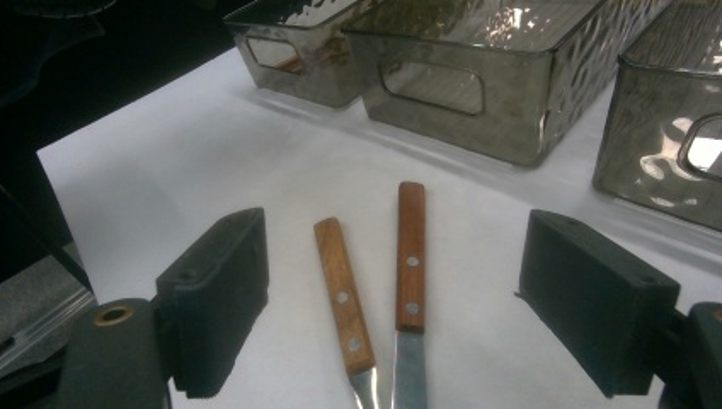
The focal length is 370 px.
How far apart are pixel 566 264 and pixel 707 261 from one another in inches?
5.51

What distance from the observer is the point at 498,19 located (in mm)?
388

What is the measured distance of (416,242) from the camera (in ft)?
0.66

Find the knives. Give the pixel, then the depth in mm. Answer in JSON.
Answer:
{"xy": [409, 256], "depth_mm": 194}

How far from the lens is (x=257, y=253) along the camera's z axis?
0.295 ft

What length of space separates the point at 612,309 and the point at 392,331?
123 millimetres

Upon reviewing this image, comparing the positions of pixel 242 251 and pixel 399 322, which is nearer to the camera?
pixel 242 251

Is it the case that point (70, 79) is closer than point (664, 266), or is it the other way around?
point (664, 266)

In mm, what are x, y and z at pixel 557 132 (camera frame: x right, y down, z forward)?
(122, -45, 229)

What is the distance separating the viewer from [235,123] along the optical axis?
0.37 meters

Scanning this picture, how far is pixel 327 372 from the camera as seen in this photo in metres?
0.17

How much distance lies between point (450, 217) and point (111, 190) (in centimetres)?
30.9

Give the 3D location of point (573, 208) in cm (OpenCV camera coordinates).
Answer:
(11.7, 0.2, 20.4)

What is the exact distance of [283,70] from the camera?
1.168 ft

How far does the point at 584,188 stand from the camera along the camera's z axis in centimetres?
21.1

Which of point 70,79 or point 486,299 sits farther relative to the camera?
point 70,79

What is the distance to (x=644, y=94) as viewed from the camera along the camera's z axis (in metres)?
0.16

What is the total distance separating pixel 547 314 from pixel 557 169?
0.539 ft
